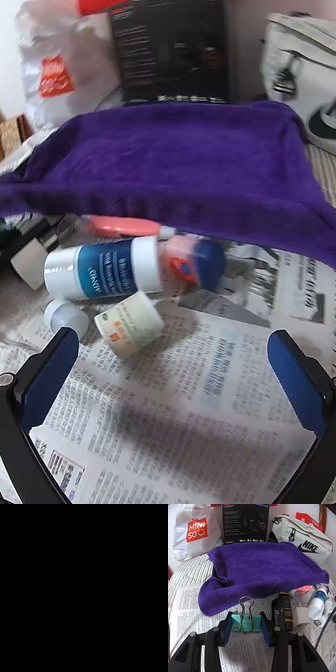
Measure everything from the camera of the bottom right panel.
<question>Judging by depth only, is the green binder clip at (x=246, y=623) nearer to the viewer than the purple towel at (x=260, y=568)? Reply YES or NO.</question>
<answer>YES.</answer>
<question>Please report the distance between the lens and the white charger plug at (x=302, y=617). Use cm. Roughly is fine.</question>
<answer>10</answer>
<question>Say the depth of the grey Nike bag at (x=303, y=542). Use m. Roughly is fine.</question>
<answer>0.28</answer>
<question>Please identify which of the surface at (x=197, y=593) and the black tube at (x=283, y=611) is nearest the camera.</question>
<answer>black tube at (x=283, y=611)</answer>
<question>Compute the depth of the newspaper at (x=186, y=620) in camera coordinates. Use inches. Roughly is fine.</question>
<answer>4</answer>
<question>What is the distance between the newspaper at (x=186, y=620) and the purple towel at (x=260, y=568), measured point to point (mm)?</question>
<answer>205</answer>
